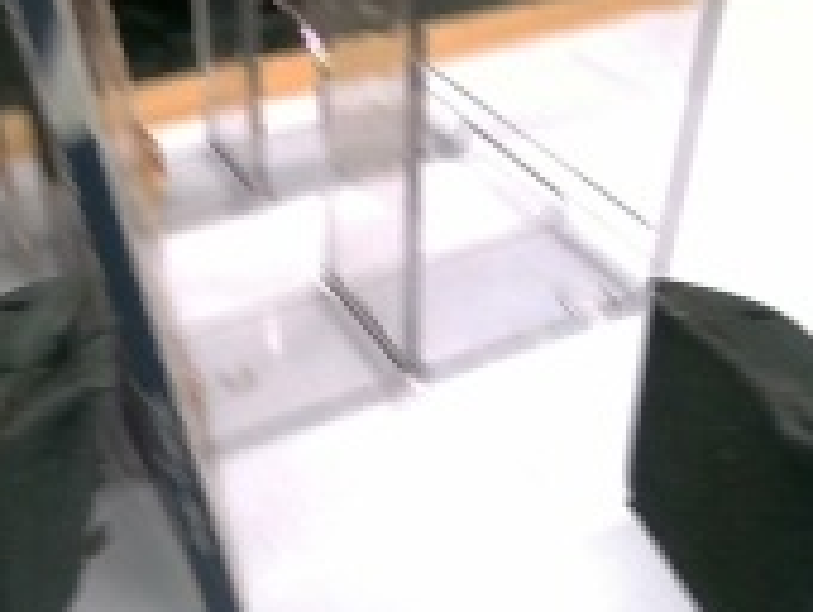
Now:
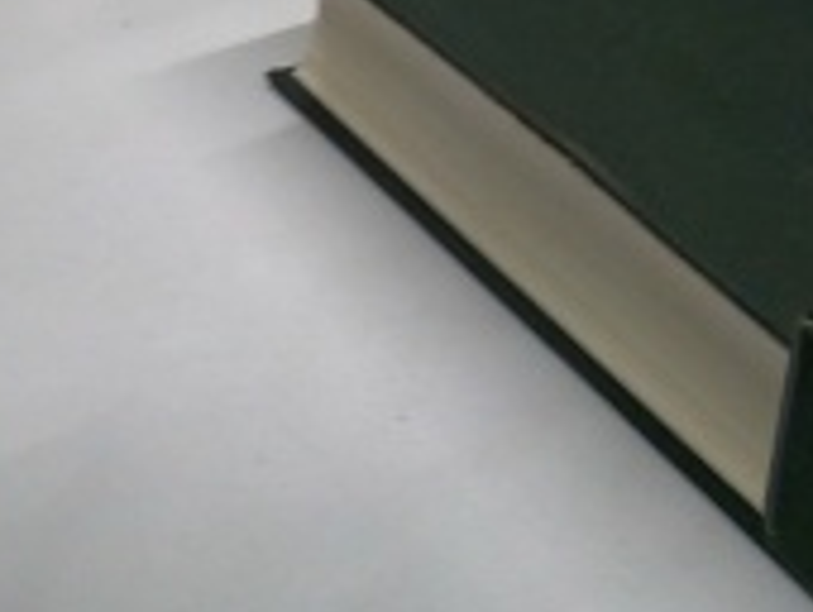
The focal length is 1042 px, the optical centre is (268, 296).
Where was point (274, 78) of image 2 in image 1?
hidden
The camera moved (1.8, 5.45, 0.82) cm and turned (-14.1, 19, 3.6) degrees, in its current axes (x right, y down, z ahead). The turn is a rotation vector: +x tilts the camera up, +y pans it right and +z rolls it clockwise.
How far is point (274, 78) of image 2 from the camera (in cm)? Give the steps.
Match in image 1: hidden, so can't triangulate
Depth ≈ 32.0 cm
